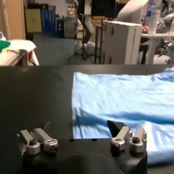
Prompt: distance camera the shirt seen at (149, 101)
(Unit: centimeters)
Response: 37.4 centimeters.

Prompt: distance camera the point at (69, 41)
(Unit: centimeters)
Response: 528.3 centimeters.

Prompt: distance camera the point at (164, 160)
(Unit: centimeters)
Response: 23.1 centimeters.

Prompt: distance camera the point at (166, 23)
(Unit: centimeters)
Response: 271.8 centimeters.

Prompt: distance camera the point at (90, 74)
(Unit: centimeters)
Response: 50.0 centimeters.

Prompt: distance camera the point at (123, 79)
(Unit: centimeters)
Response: 47.5 centimeters.

